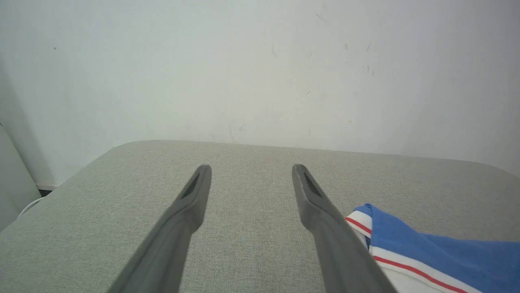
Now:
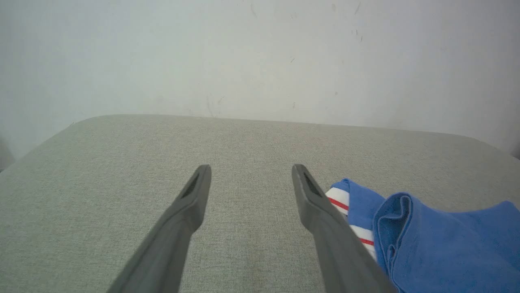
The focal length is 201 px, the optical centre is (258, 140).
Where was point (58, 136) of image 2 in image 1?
[103, 159]
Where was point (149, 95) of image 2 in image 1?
[179, 123]
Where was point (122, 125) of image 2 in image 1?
[158, 151]
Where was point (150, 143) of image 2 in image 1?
[184, 167]
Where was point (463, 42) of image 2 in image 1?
[473, 73]
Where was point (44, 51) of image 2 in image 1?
[92, 84]
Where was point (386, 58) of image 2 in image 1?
[398, 89]
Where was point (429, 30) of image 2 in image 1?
[437, 63]
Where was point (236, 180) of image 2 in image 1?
[261, 203]
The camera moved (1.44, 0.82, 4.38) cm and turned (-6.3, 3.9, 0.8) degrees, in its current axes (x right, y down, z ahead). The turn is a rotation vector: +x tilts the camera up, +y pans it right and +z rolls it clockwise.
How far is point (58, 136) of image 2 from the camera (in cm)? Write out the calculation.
Same point in image 1: (103, 159)
Lens distortion: too large to triangulate
Depth ≈ 37.9 cm
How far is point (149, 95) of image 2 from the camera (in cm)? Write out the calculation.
Same point in image 1: (179, 123)
Lens distortion: small
Corrected for the turn = (179, 123) rotated by (6.3, -3.9, -0.8) degrees = (161, 101)
Disparity in x = 161 - 149 = 12 px
Pixels from centre = 161 - 258 = -97 px
Depth = (focal length · move right - pixels from centre · move ahead) / disparity = (201 · 1.44 - (-97) · 4.38) / 12 = (289.44 - (-424.86)) / 12 = 714.3 / 12 = 59.5 cm
